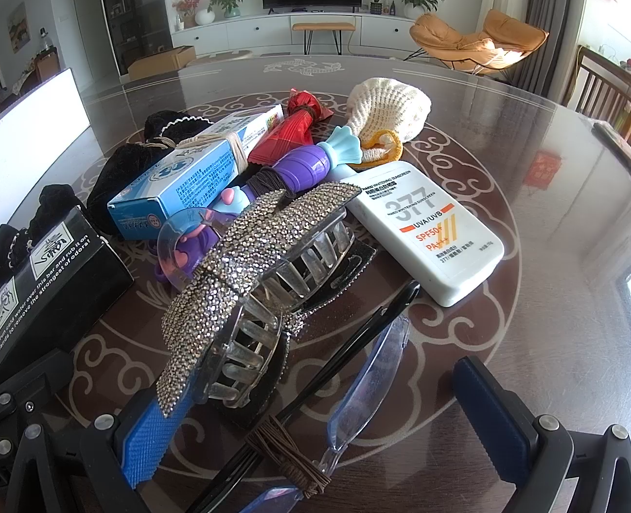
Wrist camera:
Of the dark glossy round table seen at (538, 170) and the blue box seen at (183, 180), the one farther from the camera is the dark glossy round table.
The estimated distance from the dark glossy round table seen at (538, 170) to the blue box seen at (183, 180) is 0.27 meters.
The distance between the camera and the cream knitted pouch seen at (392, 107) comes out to 0.18 meters.
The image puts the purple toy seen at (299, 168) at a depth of 0.15 meters.
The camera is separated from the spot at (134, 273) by 0.14 meters.
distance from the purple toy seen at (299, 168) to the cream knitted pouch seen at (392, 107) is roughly 0.09 meters
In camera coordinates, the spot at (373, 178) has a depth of 0.16 meters.
